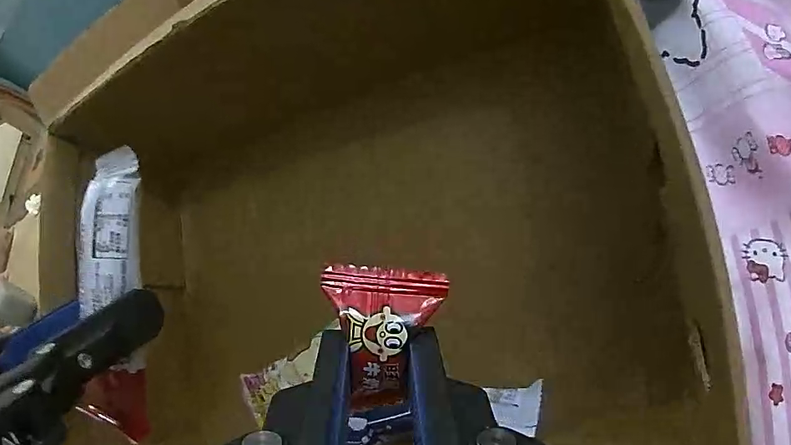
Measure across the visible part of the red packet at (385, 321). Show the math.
Physical size ≈ 3.5 cm
Opposite edges: (385, 268), (385, 404)
Apparent size = 404 − 268 = 136 px
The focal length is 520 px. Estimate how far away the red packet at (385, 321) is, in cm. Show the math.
Depth = focal length × physical size ÷ apparent size = 520 × 3.5 ÷ 136 = 13.4 cm
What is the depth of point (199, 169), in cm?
31.2
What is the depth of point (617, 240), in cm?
19.0
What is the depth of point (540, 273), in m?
0.204
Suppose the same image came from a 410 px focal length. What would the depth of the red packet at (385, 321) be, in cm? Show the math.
Depth = focal length × physical size ÷ apparent size = 410 × 3.5 ÷ 136 = 10.6 cm
